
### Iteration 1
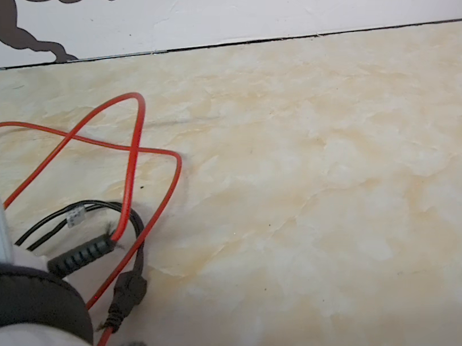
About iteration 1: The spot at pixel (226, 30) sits 19 in from the camera.
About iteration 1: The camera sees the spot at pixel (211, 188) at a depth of 11 in.

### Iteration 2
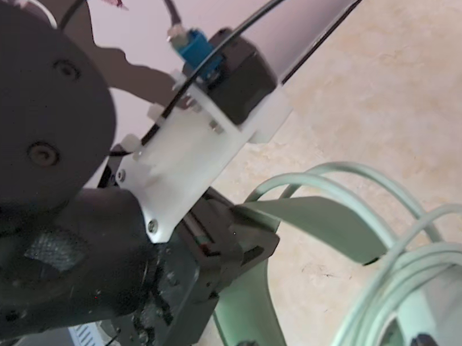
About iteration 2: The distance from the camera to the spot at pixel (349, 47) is 25 in.
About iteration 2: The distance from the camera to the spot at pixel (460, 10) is 22 in.
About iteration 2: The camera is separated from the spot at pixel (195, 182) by 7 in.
